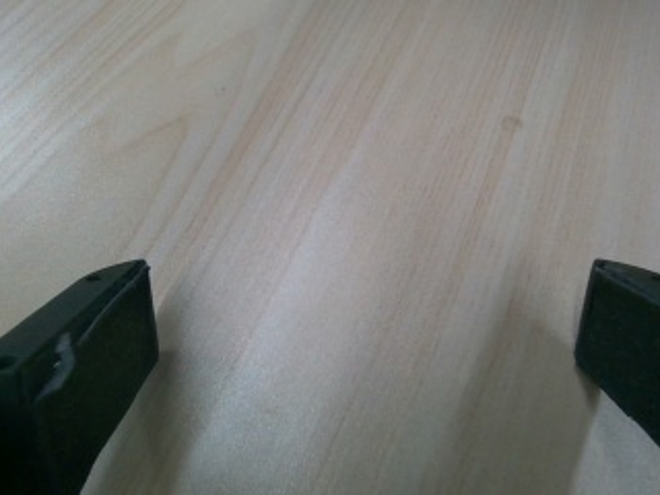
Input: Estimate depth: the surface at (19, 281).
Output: 10.4 cm.
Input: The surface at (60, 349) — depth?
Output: 5.9 cm.
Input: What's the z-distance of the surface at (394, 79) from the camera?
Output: 13.7 cm.
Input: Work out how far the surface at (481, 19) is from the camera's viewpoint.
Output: 15.1 cm.
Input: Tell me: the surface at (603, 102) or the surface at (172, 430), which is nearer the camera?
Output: The surface at (172, 430).
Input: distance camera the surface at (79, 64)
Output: 13.8 cm.
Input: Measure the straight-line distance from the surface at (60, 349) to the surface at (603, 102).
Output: 15.1 cm.
